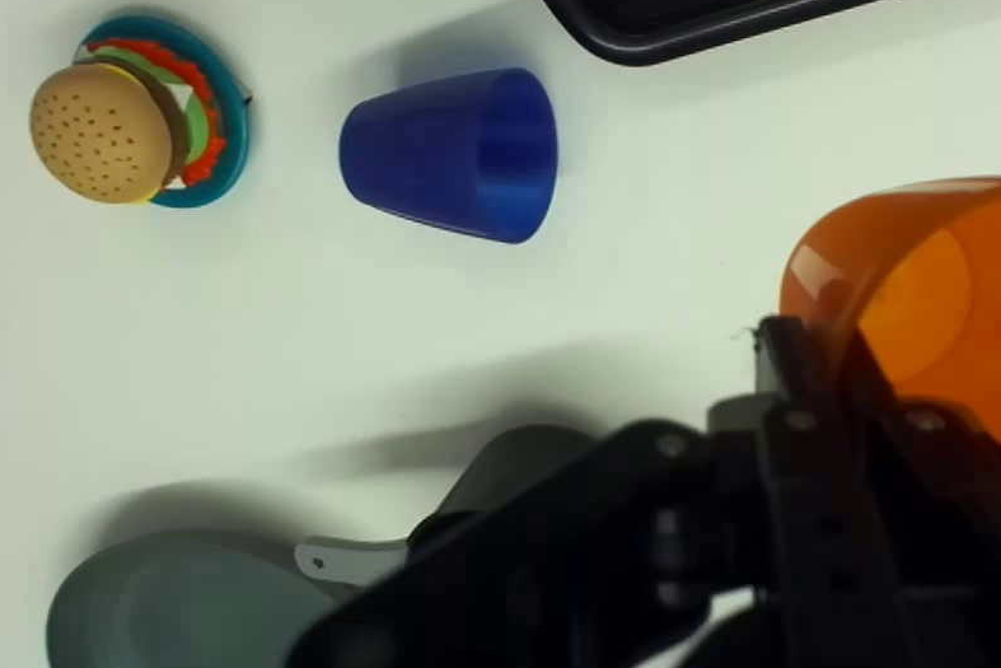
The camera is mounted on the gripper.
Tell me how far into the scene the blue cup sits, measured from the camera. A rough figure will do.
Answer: Close to 386 millimetres.
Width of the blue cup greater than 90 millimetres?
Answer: No
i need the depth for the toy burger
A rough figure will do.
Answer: About 416 millimetres.
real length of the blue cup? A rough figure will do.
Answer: Roughly 98 millimetres at its longest.
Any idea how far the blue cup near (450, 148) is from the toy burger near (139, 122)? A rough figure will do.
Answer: Straight line: 148 millimetres.
